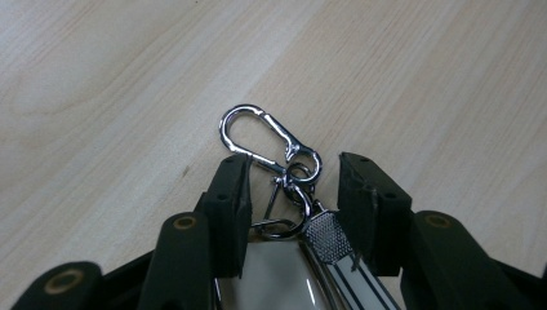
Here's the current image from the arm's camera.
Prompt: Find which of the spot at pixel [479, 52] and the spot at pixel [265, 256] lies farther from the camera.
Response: the spot at pixel [479, 52]

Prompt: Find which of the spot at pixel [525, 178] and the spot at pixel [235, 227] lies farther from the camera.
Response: the spot at pixel [525, 178]

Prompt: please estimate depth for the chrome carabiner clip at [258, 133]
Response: 11.9 cm

